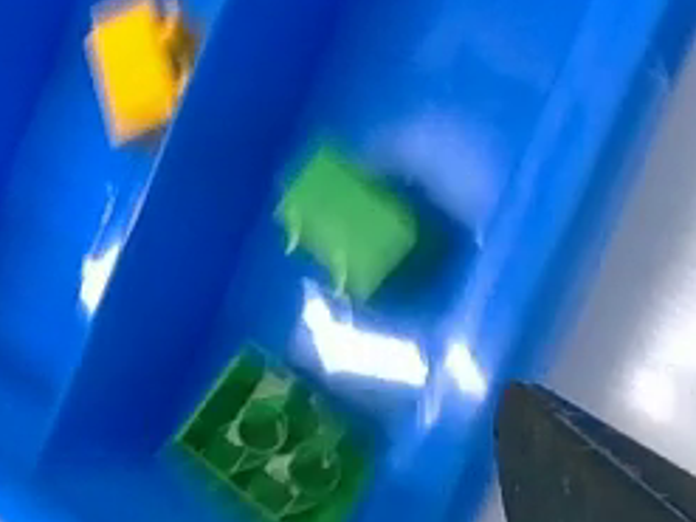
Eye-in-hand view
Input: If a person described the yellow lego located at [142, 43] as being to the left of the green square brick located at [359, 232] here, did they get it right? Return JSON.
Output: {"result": "yes"}
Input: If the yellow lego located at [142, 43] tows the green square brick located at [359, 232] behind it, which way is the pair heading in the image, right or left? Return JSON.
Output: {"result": "left"}
